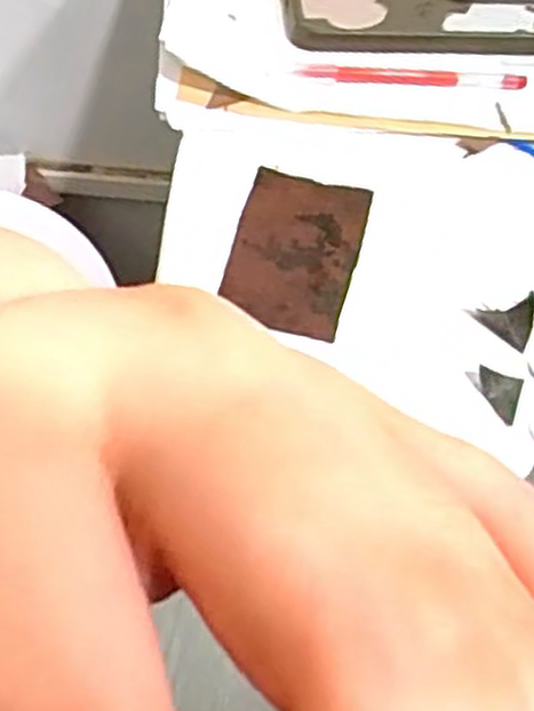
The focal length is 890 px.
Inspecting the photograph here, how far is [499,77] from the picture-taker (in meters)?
0.49

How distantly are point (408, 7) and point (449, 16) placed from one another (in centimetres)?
2.6

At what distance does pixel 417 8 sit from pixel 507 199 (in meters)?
0.15

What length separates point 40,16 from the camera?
81.2 cm

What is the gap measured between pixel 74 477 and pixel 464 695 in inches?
1.62

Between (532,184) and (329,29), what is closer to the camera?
(532,184)

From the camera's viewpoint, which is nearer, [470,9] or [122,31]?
[470,9]

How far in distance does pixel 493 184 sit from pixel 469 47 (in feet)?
0.35

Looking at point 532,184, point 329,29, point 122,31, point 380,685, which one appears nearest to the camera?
point 380,685

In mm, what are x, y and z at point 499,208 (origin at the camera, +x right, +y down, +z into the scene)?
(113, -72, 434)

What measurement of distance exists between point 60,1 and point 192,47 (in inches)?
14.99

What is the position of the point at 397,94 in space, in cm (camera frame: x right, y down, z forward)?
(7.1, -14.3, 48.3)

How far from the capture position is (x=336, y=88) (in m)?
0.48

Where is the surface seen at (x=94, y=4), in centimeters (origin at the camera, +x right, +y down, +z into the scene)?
(-15.5, -31.5, 77.8)

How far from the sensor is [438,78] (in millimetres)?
485

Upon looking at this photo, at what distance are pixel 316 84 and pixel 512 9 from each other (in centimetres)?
13.2

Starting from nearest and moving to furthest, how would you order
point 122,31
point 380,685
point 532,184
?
point 380,685 < point 532,184 < point 122,31

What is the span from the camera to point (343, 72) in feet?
1.57

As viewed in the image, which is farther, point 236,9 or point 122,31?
point 122,31

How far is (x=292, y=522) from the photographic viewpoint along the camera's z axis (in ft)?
0.24

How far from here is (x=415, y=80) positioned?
48.5 cm

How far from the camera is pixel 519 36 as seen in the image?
0.50m

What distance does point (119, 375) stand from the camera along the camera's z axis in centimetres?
9.4
